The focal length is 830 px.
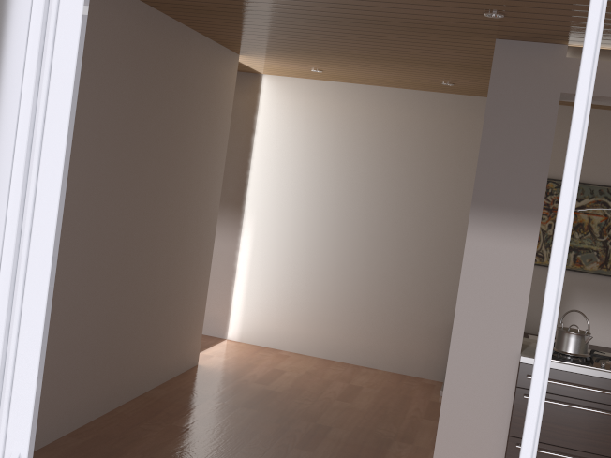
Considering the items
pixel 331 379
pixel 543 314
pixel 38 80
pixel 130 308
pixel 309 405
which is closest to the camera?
pixel 543 314

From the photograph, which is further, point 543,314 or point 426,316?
point 426,316

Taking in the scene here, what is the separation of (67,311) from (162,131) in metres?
1.53

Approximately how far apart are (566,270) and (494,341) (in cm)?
299

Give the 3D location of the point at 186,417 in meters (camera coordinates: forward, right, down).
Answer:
(5.72, -0.82, 1.30)

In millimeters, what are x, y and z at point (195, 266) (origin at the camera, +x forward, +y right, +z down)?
(6785, -903, 307)

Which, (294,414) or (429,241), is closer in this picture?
(294,414)

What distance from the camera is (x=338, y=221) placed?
813 centimetres

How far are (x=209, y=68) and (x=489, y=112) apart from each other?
7.98ft

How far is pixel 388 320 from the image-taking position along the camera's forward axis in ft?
26.4

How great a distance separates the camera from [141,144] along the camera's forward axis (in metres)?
5.44

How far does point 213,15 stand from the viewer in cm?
530

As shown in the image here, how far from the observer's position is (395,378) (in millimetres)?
7806

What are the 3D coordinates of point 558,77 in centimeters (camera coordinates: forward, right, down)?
(482, 144, -87)

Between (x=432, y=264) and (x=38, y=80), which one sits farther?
(x=432, y=264)

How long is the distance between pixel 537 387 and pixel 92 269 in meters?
3.86

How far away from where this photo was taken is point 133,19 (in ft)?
16.6

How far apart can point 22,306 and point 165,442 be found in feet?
11.6

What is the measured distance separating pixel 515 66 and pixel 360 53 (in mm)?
1533

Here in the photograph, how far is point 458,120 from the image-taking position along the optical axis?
784 cm

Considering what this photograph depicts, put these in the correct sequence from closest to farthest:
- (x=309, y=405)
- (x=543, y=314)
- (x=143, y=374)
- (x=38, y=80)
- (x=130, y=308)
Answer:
1. (x=543, y=314)
2. (x=38, y=80)
3. (x=130, y=308)
4. (x=143, y=374)
5. (x=309, y=405)

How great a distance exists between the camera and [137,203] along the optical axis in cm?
551

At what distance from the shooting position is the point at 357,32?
5.24 m
